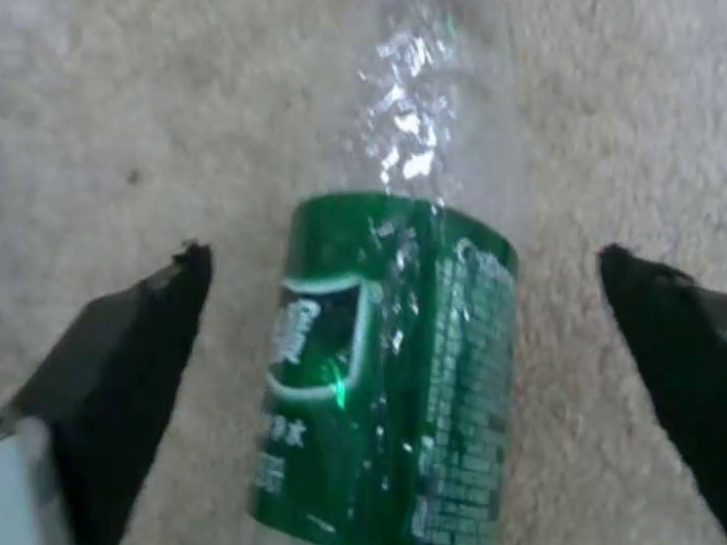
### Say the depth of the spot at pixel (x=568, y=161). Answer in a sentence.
The spot at pixel (x=568, y=161) is at a depth of 152 millimetres.

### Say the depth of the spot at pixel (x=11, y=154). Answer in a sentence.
The spot at pixel (x=11, y=154) is at a depth of 159 millimetres.

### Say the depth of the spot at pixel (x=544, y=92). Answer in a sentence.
The spot at pixel (x=544, y=92) is at a depth of 156 millimetres.

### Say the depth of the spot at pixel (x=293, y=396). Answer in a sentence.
The spot at pixel (x=293, y=396) is at a depth of 109 millimetres.

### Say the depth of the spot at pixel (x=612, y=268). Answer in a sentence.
The spot at pixel (x=612, y=268) is at a depth of 119 millimetres.

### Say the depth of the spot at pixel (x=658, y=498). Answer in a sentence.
The spot at pixel (x=658, y=498) is at a depth of 139 millimetres.

